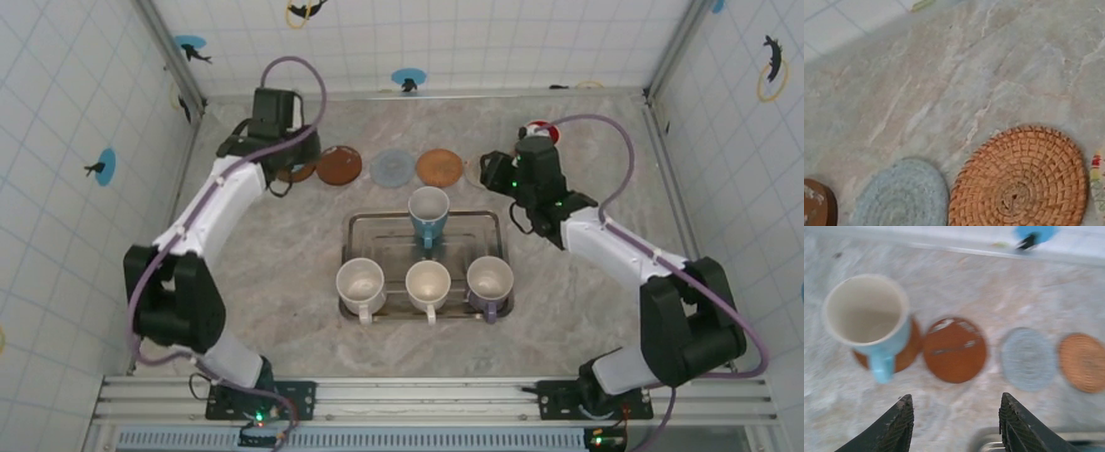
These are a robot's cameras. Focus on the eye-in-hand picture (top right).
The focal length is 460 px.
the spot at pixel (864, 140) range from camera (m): 0.45
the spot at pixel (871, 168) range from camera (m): 0.42
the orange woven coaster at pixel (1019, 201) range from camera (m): 0.30
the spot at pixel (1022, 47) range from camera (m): 0.38
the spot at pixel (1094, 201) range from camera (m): 0.26
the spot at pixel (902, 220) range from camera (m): 0.36
